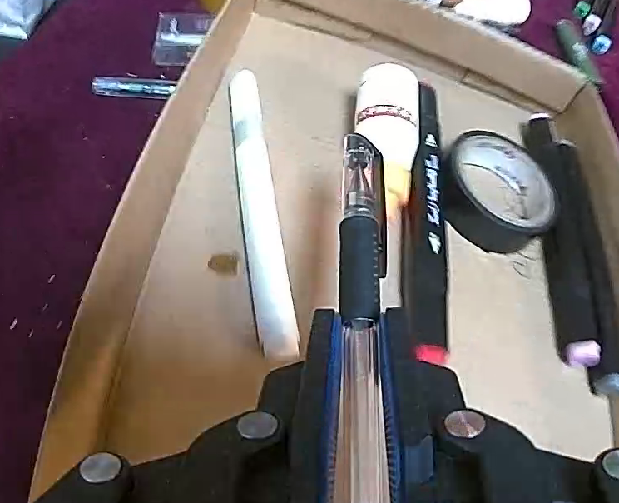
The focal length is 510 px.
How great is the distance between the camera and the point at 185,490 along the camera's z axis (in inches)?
2.55

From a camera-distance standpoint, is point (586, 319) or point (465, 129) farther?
point (465, 129)

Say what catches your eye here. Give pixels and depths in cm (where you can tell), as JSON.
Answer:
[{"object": "clear plastic pen", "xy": [361, 295]}, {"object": "shallow cardboard tray", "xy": [164, 161], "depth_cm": 16.9}]

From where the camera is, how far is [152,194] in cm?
16.4

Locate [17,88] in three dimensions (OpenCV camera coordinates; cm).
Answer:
(-14.9, -7.6, 21.7)

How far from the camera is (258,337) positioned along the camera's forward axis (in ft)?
0.545

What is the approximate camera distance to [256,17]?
10.03 inches

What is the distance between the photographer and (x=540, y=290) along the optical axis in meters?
0.207

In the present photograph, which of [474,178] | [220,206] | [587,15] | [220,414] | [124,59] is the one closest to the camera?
[220,414]

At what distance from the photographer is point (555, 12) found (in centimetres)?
37.7

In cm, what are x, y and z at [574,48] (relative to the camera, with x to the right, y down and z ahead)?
(20.1, -15.1, 32.9)

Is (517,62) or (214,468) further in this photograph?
(517,62)

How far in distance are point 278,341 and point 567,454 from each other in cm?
11.9

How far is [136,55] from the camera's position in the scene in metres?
0.245

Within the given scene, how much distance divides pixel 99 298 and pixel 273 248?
0.067 m

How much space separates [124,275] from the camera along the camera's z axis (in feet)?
0.488

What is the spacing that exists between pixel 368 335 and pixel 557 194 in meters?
0.153

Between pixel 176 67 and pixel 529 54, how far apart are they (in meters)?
0.193
